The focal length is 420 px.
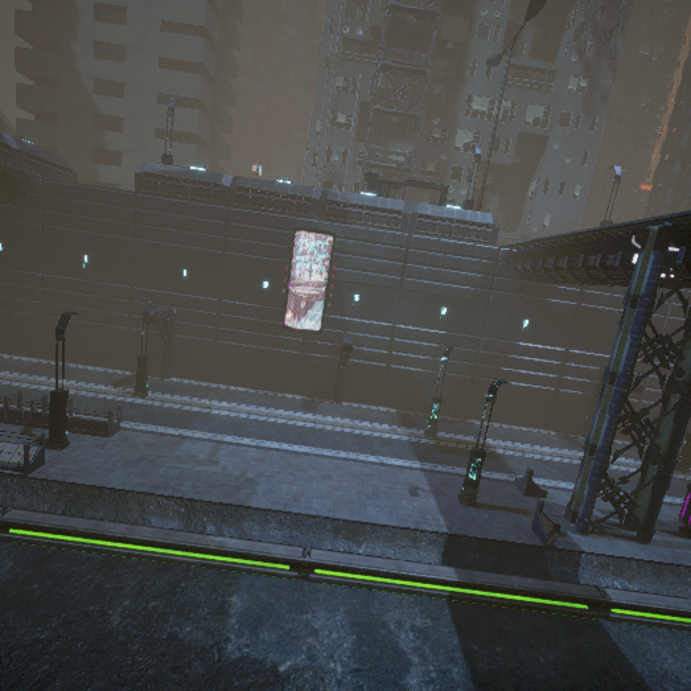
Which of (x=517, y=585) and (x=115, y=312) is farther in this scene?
(x=115, y=312)

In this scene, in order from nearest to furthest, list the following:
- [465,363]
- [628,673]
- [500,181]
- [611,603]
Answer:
[628,673] < [611,603] < [465,363] < [500,181]

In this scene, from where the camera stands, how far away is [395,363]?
29425 millimetres

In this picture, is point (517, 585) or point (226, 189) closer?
point (517, 585)

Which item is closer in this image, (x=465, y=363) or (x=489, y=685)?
(x=489, y=685)

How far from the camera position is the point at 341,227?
27845 mm

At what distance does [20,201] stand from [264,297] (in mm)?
16775

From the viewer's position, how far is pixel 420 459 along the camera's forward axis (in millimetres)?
21943

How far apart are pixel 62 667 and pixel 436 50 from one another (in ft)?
156

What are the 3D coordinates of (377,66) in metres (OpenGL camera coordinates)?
(2.72, 24.19, -37.62)

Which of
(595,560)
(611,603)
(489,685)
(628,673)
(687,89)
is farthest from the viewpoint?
(687,89)

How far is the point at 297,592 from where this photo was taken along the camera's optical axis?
510 inches

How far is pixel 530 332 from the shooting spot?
29388 millimetres

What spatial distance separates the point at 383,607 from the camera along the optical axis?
1292cm

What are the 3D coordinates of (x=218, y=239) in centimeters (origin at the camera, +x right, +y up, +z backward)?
(-837, 692, -2785)

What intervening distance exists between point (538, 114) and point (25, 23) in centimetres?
4731

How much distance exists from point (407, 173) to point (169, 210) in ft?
71.6

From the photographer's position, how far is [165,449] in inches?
733

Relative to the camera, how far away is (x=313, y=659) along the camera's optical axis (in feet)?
35.2

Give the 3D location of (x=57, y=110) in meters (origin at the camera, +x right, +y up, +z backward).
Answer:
(-26.88, 21.87, -39.46)

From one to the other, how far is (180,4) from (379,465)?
43.5m

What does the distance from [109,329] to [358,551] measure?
23265 mm

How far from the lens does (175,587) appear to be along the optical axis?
40.6 ft
